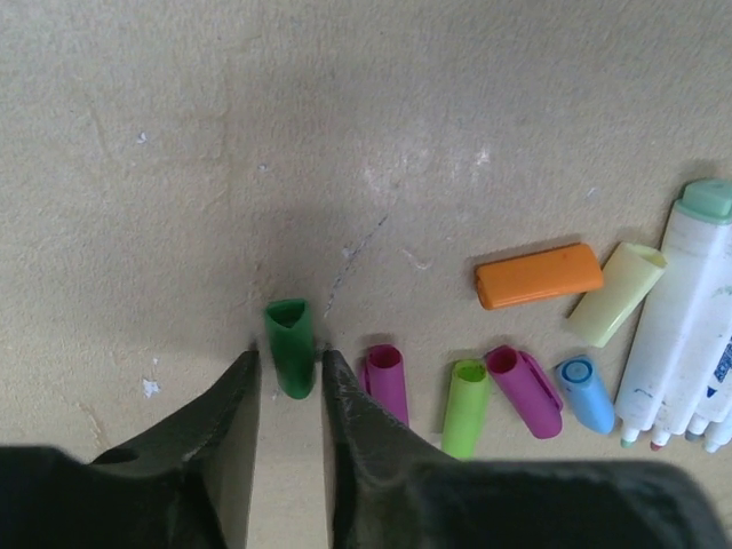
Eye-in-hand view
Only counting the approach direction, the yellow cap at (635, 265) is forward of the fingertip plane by 0.8 centimetres.
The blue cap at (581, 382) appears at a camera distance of 15.6 centimetres.
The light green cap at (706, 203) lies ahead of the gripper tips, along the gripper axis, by 1.3 centimetres.
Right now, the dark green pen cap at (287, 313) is 1.8 centimetres from the gripper tips.
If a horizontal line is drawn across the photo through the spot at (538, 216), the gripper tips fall below it.
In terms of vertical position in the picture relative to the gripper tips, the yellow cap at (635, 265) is further up.
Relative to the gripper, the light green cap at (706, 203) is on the right.
